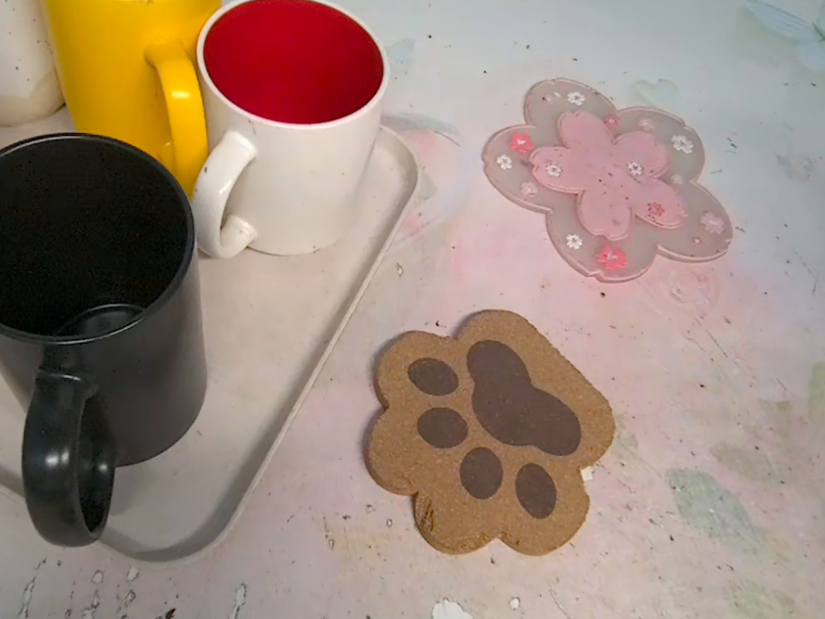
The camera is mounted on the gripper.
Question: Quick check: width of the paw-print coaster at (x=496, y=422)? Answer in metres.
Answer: Probably around 0.12 m.

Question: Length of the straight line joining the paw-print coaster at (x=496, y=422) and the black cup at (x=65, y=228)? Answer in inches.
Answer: Looks like 8 in.

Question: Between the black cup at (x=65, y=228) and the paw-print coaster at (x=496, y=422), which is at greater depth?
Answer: the paw-print coaster

